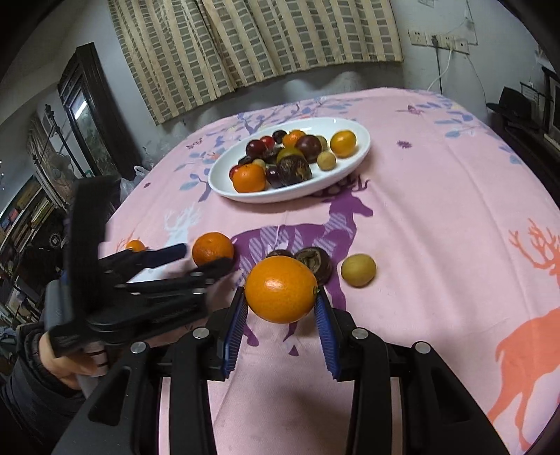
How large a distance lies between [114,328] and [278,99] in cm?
115.7

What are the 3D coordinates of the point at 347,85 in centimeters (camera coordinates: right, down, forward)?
(32.0, -73.9, 81.3)

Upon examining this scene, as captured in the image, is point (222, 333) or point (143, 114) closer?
point (222, 333)

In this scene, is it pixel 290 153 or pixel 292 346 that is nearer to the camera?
pixel 292 346

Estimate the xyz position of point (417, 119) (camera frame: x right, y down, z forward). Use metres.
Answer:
(0.282, -0.248, 0.331)

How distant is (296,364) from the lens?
0.136 meters

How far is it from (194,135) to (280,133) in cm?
45.0

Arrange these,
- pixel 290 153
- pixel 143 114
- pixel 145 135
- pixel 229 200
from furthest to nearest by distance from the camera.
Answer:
pixel 145 135, pixel 143 114, pixel 229 200, pixel 290 153

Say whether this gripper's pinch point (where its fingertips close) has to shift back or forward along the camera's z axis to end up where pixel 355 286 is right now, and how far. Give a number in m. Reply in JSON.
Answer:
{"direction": "forward", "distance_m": 0.035}

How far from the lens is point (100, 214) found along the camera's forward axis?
0.295 feet

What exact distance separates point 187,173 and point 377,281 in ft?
1.464

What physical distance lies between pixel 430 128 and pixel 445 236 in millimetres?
272

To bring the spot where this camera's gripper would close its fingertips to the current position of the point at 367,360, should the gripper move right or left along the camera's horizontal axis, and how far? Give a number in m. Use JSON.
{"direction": "right", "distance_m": 0.027}

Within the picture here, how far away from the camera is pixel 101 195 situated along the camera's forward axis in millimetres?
89

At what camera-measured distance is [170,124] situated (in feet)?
3.799

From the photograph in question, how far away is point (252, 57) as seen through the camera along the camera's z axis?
0.687m

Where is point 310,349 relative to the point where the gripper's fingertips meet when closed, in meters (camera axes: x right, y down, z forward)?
(0.020, 0.045, 0.012)

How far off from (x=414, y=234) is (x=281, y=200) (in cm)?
14.6

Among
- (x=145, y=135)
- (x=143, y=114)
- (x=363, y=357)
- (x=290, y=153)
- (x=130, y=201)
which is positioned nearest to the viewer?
(x=363, y=357)

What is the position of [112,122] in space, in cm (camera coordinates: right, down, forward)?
(-121.5, -83.4, 102.3)

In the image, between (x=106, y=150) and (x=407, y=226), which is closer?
(x=407, y=226)

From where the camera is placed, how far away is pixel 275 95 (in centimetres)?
93.4

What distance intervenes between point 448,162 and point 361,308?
0.245 m

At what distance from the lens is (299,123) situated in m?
0.386

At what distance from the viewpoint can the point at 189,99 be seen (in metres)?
0.963

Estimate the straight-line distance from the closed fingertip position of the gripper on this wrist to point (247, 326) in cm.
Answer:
6.2

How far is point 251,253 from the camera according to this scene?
0.729 feet
